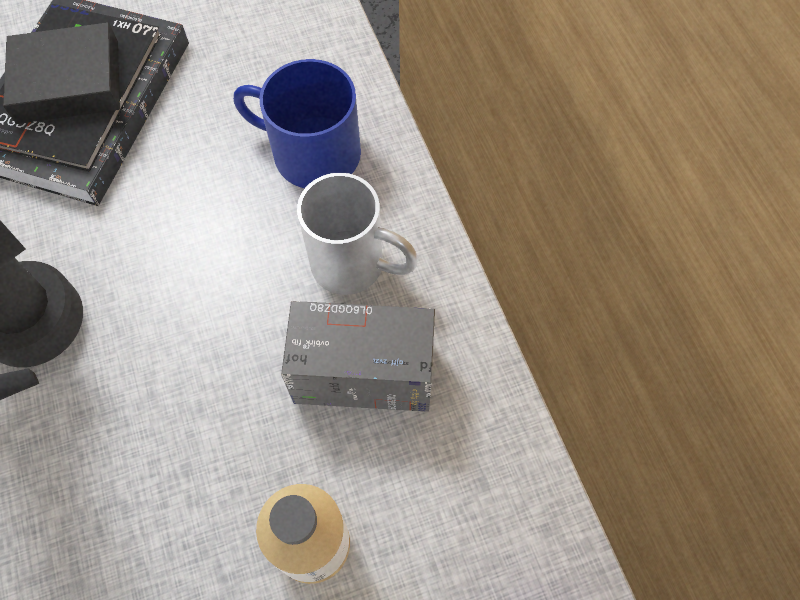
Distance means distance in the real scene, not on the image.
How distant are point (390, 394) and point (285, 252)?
0.185 metres

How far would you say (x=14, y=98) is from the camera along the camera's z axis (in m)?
0.733

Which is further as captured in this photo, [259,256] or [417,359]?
[259,256]

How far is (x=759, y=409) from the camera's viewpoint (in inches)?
24.12

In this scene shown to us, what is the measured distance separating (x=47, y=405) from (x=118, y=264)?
0.461ft

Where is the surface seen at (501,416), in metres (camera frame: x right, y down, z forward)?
(0.085, 0.098, 0.671)

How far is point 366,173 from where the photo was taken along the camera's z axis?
77.3 cm

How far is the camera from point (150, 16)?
0.823 meters

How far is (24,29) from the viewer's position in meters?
0.853

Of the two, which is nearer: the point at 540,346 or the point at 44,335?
the point at 44,335

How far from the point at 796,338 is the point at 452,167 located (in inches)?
30.83

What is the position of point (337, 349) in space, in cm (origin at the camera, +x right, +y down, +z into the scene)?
(-4.8, 3.8, 61.7)

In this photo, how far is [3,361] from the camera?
67.9cm

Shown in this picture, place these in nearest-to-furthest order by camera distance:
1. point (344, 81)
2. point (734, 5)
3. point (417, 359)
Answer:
point (734, 5) → point (417, 359) → point (344, 81)

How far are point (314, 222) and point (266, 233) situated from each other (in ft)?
0.225

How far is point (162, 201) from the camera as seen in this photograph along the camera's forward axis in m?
0.762

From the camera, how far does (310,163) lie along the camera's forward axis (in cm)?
72.6

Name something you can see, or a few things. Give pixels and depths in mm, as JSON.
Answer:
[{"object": "bottle", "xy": [303, 533], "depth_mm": 515}, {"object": "box", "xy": [359, 355], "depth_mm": 615}]
